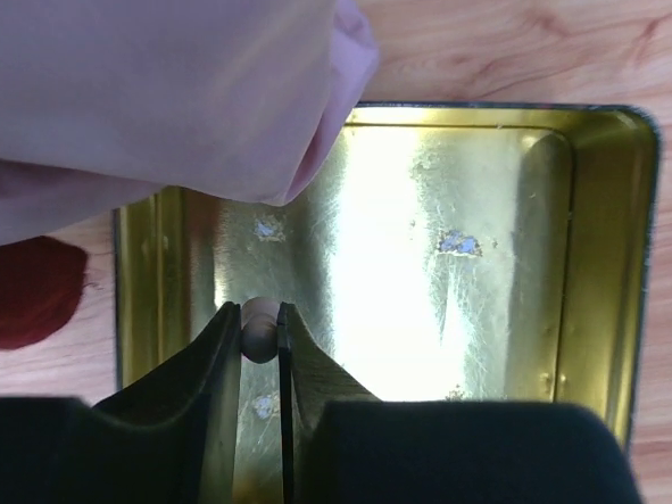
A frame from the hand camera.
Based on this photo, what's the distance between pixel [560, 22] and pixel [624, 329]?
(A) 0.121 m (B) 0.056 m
(A)

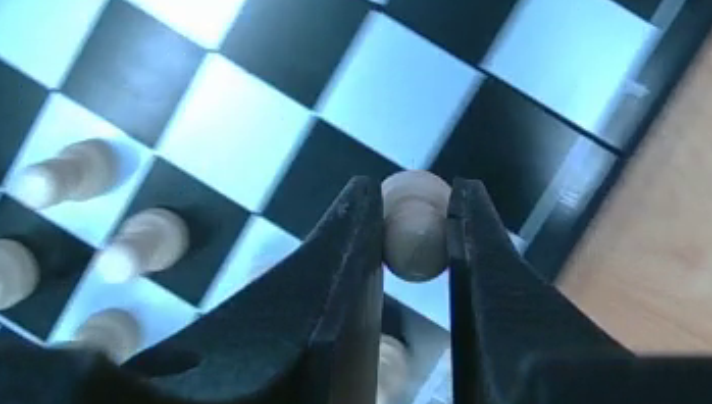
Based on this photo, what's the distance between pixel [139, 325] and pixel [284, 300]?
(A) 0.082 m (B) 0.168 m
(B)

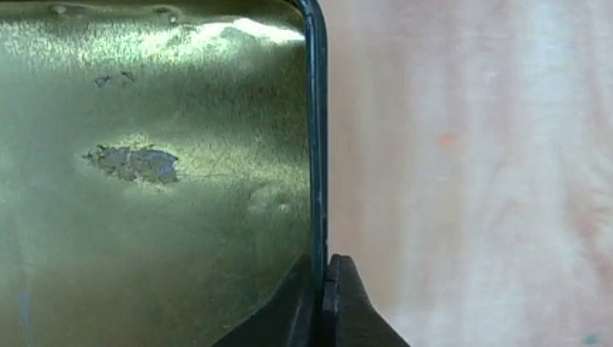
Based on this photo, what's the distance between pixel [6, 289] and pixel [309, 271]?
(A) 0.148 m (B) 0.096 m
(B)

